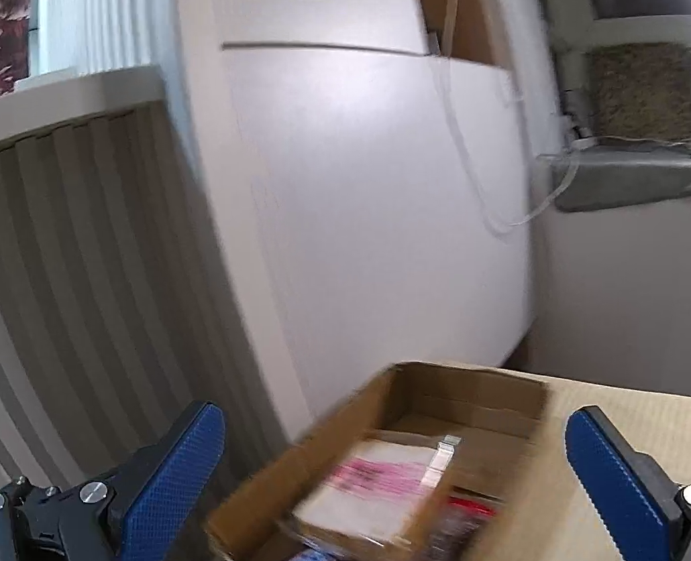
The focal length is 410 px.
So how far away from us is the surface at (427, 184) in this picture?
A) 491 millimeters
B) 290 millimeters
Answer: A) 491 millimeters
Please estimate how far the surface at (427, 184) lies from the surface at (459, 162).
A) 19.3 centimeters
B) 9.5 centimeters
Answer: B) 9.5 centimeters
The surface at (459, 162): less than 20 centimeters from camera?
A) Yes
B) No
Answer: B) No
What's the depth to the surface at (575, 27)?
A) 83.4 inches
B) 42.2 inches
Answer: B) 42.2 inches
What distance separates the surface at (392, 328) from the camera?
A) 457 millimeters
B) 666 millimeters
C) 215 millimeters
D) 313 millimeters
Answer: A) 457 millimeters
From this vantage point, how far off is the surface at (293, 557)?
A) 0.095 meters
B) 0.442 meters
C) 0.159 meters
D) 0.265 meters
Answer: D) 0.265 meters
